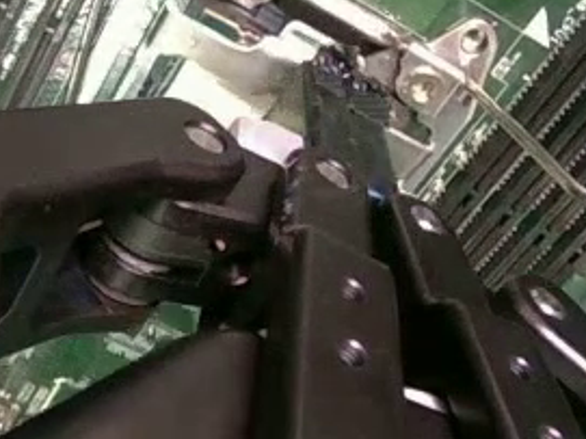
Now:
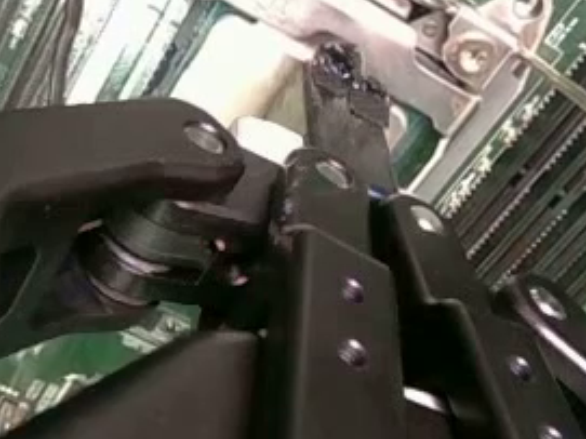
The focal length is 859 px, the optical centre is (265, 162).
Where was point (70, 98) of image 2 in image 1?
hidden
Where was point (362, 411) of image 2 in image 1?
on the gripper
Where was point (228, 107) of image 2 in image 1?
hidden
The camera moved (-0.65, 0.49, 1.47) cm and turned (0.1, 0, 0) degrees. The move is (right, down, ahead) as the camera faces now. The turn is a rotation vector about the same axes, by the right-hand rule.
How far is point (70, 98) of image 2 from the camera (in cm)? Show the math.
Match in image 1: hidden, so can't triangulate
Estimated depth ≈ 17.0 cm
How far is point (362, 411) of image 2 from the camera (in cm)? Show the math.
Match in image 1: it moves with the camera, so can't triangulate
Estimated depth ≈ 7.6 cm
